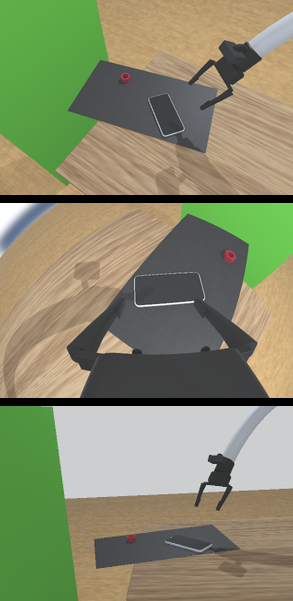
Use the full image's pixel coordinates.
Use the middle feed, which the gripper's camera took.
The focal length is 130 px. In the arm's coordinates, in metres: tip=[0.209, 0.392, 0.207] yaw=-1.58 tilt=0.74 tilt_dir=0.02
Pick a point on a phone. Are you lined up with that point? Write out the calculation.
Phone: pixel (167, 289)
Going straight down, the gripper lands at: (157, 321)
Error right in the picture ≈ 0.021 m
Error up in the picture ≈ 0.068 m
Picture right, in the arm's axes = (cos(yaw), sin(yaw)) = (cos(-1.58), sin(-1.58)) = (-0.009, -1.000)
Picture up, in the arm's axes = (-sin(yaw), cos(yaw)) = (1.000, -0.009)
Move = error right × picture right + error up × picture up = 0.021 × (-0.009, -1.000) + 0.068 × (1.000, -0.009) = (0.068, -0.022) m
Target = tip + move = (0.209, 0.392) + (0.068, -0.022) = (0.277, 0.370) m
Distance to move = √(0.068² + (-0.022)²) = 0.071 m
Lined up (within 0.02 m)? 0.071 ≥ 0.02, so no
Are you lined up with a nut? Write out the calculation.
Nut: pixel (228, 259)
Going straight down, the gripper lands at: (157, 321)
Error right in the picture ≈ 0.201 m
Error up in the picture ≈ 0.163 m
Picture right, in the arm's axes = (cos(yaw), sin(yaw)) = (cos(-1.58), sin(-1.58)) = (-0.009, -1.000)
Picture up, in the arm's axes = (-sin(yaw), cos(yaw)) = (1.000, -0.009)
Move = error right × picture right + error up × picture up = 0.201 × (-0.009, -1.000) + 0.163 × (1.000, -0.009) = (0.161, -0.202) m
Target = tip + move = (0.209, 0.392) + (0.161, -0.202) = (0.370, 0.190) m
Distance to move = √(0.161² + (-0.202)²) = 0.258 m
Lined up (within 0.02 m)? 0.258 ≥ 0.02, so no
